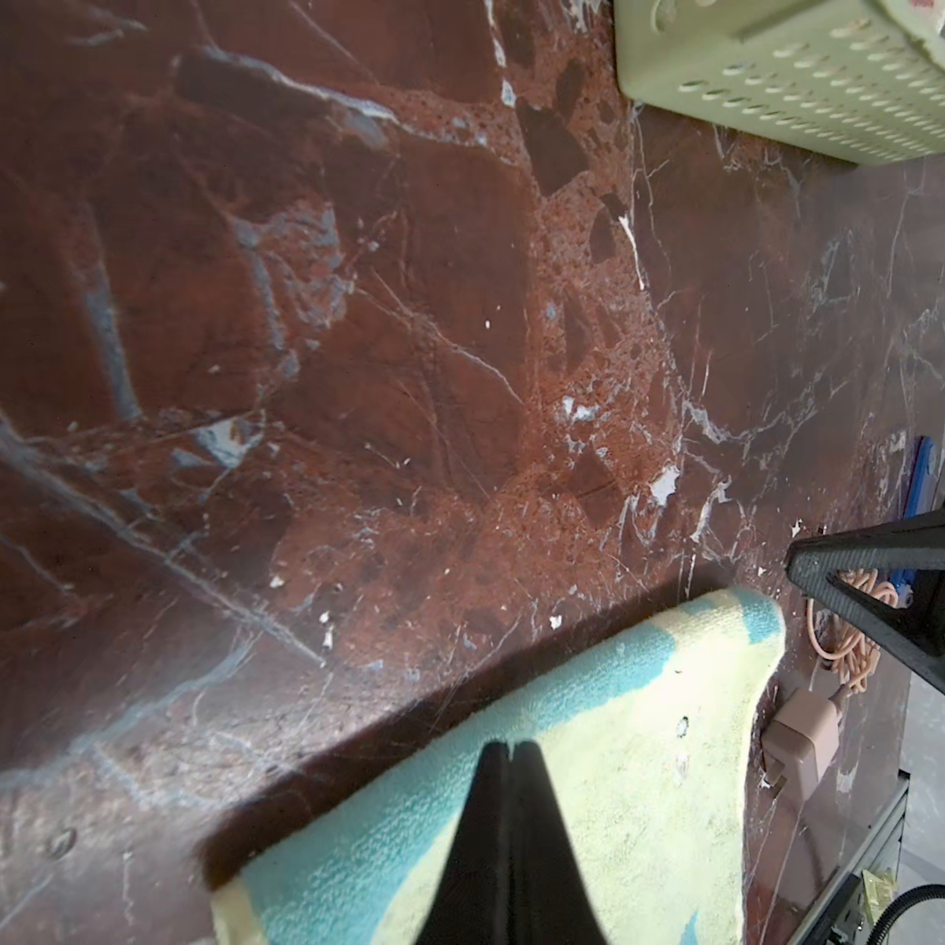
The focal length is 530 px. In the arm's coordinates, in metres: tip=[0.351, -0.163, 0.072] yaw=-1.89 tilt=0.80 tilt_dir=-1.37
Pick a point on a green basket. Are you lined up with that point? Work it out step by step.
Green basket: at (839, 76)
Spot straight below the gripper: (349, 657)
Offset right in the picture ~ 0.149 m
Offset up in the picture ~ 0.164 m
Picture right, in the arm's axes = (cos(yaw), sin(yaw)) = (cos(-1.89), sin(-1.89)) = (-0.314, -0.949)
Picture up, in the arm's axes = (-sin(yaw), cos(yaw)) = (0.949, -0.314)
Move = offset right * picture right + offset up * picture up = 0.149 * (-0.314, -0.949) + 0.164 * (0.949, -0.314) = (0.109, -0.193) m
New position = tip + move = (0.351, -0.163) + (0.109, -0.193) = (0.460, -0.356) m
Length of the move = sqrt(0.109**2 + (-0.193)**2) = 0.222 m
Lined up (within 0.02 m)? 0.222 >= 0.02, so no
